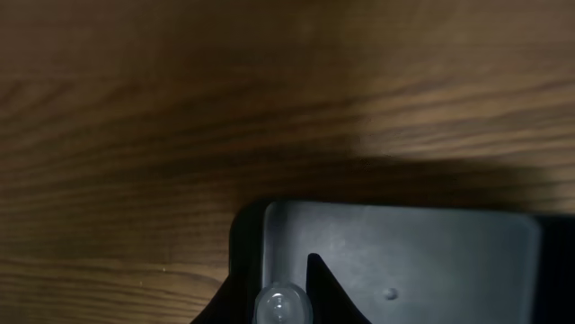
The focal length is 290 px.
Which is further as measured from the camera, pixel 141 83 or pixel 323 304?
pixel 141 83

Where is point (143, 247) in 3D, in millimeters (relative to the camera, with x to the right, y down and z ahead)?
(-97, 58, 201)

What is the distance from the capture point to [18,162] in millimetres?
206

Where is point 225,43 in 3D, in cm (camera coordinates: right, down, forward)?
(-3.7, -7.6, 18.5)

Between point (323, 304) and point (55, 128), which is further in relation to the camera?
point (55, 128)

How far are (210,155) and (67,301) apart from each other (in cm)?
15.4

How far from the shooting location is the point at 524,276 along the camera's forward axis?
0.17m

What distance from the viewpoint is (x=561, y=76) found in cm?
16.8

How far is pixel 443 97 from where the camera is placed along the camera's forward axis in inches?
6.88

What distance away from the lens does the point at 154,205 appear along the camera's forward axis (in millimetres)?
197

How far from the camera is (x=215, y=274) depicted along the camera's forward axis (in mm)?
198

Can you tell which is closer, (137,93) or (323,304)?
(323,304)

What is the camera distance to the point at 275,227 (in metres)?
0.18

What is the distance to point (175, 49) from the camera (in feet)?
0.62

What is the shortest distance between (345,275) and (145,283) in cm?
13.9

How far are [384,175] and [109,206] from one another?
0.19 metres

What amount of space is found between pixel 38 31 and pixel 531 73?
0.32 metres
